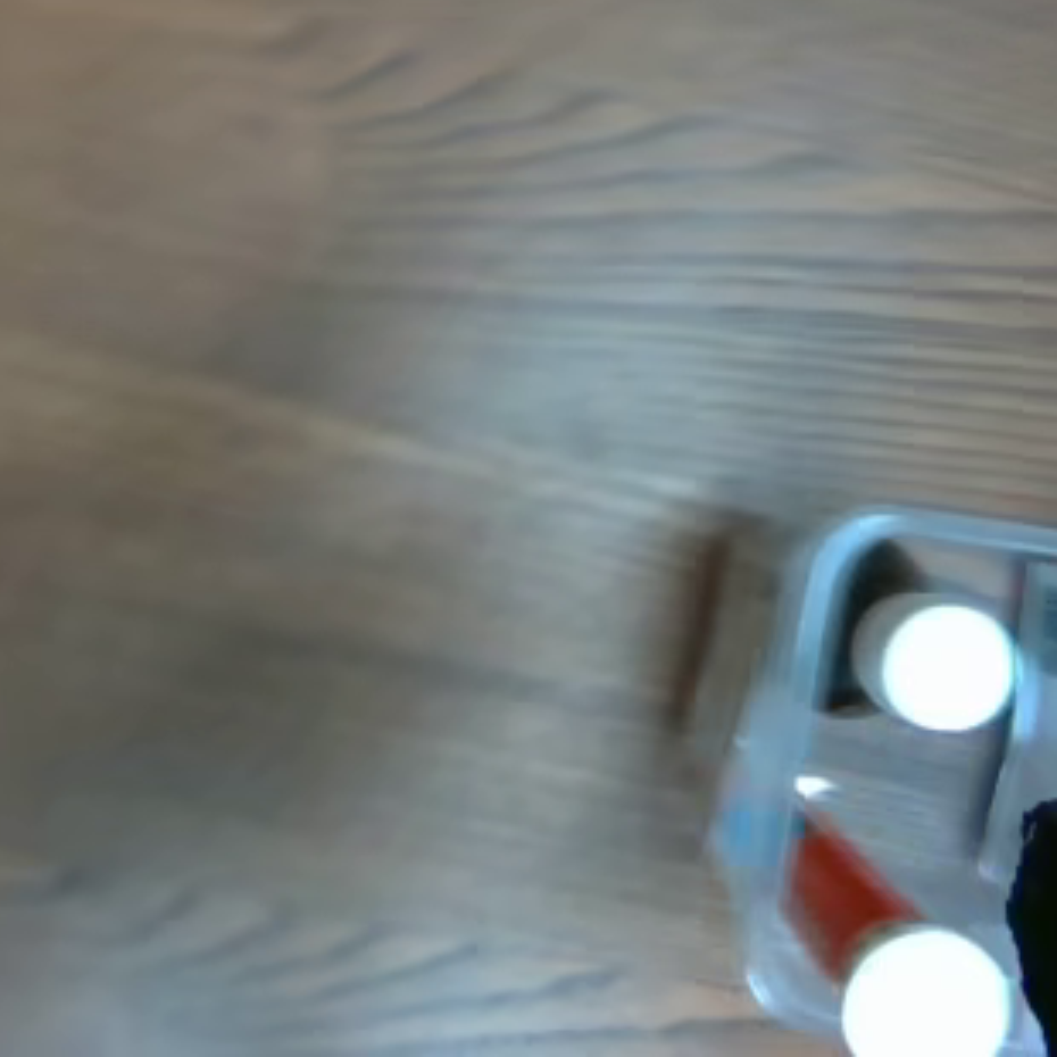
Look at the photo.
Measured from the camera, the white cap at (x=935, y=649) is 25.4 centimetres away.
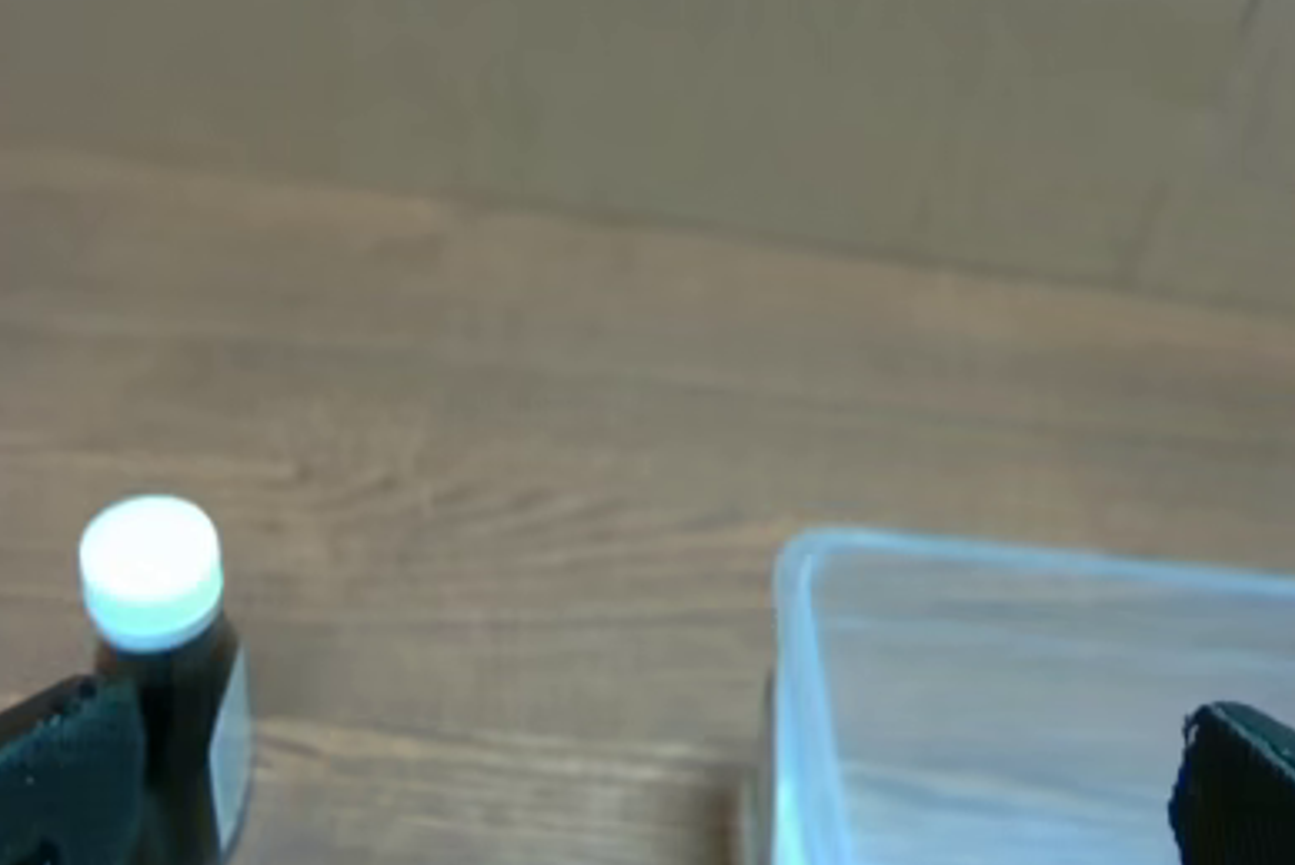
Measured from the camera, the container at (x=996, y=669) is 34.3 centimetres away.
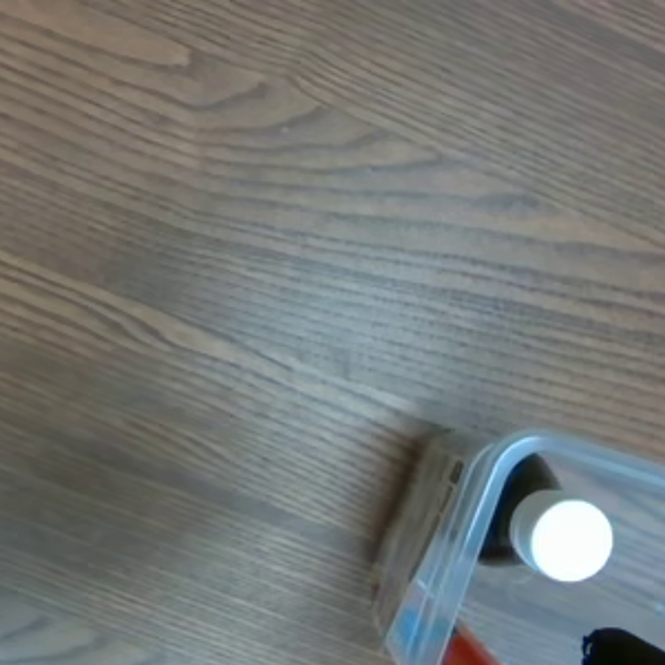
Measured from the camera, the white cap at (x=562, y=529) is 24.9 centimetres away.
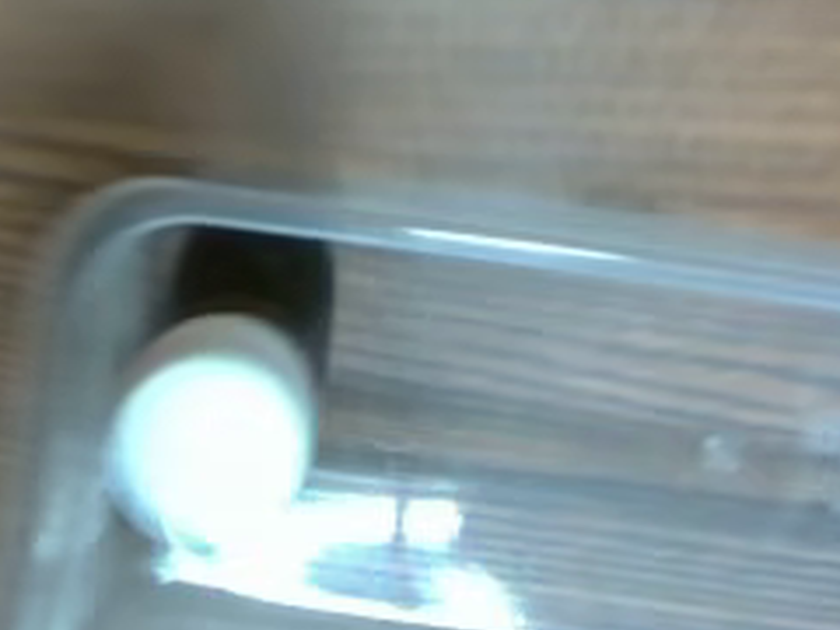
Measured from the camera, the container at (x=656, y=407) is 28.8 centimetres away.
